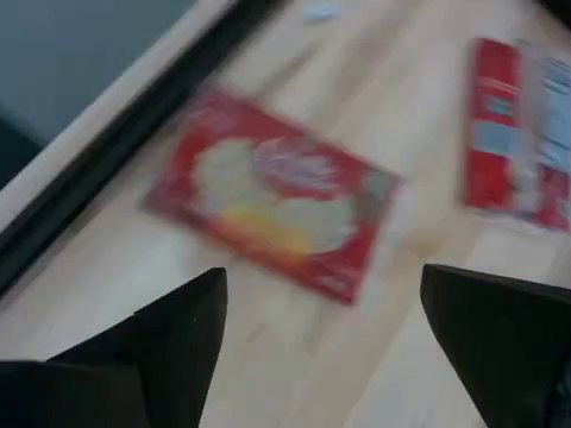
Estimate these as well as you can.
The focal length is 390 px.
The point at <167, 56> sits 31.0 centimetres from the camera.
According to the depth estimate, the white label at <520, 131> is 35.6 centimetres from the camera.
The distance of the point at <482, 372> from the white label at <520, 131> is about 34.7 centimetres.
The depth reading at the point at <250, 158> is 30.2 centimetres.
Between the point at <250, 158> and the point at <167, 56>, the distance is 10.8 centimetres.
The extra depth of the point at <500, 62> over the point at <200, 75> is 5.5 centimetres.
